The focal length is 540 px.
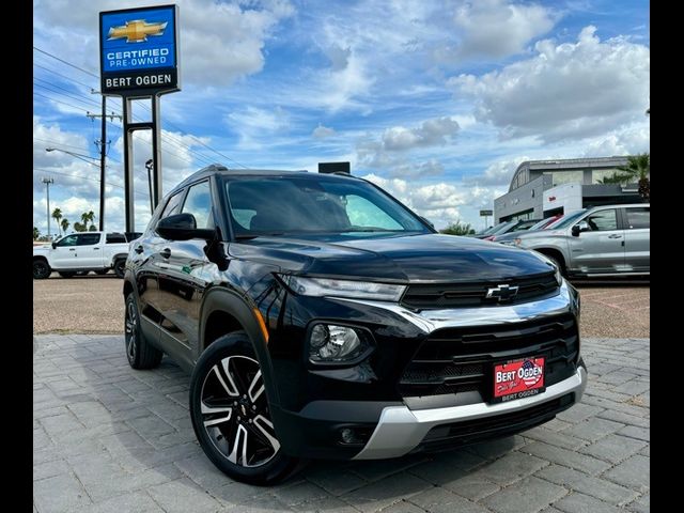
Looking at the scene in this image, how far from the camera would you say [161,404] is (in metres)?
4.18

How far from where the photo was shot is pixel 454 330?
2.33 metres

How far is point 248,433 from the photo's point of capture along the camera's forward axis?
2744 mm

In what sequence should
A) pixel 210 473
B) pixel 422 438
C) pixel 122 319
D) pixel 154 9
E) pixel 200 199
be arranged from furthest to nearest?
pixel 154 9
pixel 122 319
pixel 200 199
pixel 210 473
pixel 422 438

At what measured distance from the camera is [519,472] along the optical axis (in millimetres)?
2854

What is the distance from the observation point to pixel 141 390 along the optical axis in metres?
4.59

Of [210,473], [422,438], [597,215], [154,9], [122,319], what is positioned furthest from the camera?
[154,9]

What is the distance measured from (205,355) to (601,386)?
330 centimetres

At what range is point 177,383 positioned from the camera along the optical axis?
479cm

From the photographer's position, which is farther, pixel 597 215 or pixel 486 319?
pixel 597 215

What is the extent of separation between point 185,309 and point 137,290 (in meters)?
1.70

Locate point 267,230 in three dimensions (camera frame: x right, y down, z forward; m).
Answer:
(-0.47, -0.16, 3.36)

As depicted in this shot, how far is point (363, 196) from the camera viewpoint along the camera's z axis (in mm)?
4195

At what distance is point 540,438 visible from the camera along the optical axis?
3.32m

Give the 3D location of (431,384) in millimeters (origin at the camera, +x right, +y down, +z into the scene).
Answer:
(385, 552, 2318)

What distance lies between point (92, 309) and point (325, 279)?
9.16 m

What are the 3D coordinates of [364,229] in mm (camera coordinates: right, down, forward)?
(159, -188, 3709)

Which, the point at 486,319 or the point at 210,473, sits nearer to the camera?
the point at 486,319

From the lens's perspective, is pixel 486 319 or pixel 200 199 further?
pixel 200 199

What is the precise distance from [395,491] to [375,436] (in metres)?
0.57

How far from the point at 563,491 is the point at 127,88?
84.3 ft

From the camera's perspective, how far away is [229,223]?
3.30 meters

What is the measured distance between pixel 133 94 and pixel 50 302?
15.7 m
